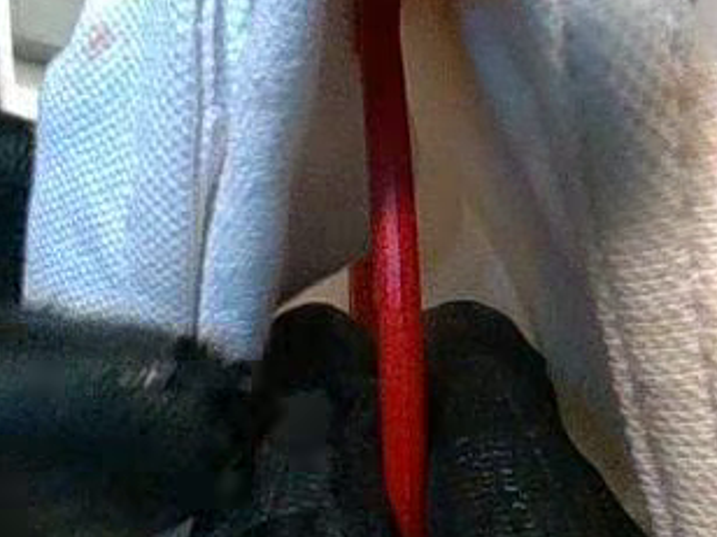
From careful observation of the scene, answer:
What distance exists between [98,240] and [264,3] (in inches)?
0.93

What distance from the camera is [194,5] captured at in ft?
0.231

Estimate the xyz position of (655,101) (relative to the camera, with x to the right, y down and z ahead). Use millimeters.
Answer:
(20, -11, 63)

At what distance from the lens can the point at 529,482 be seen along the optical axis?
2.59 inches

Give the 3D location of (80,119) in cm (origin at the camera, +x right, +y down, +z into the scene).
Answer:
(-2.3, -1.2, 7.6)

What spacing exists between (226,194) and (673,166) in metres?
0.033

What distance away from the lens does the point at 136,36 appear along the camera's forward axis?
0.073m

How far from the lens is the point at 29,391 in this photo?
7.2 centimetres

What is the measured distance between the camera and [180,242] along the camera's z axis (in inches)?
2.93

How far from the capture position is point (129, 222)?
0.246 ft

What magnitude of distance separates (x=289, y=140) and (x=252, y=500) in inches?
1.08

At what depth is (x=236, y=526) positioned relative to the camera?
68 millimetres

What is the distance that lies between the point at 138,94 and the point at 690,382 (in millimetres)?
46

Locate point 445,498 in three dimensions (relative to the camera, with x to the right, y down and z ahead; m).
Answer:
(0.006, 0.016, 0.067)

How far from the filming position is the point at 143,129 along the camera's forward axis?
7.3 centimetres

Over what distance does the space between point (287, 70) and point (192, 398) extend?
0.085 feet

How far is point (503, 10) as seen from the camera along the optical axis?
2.70 inches

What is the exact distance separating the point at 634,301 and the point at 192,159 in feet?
0.113
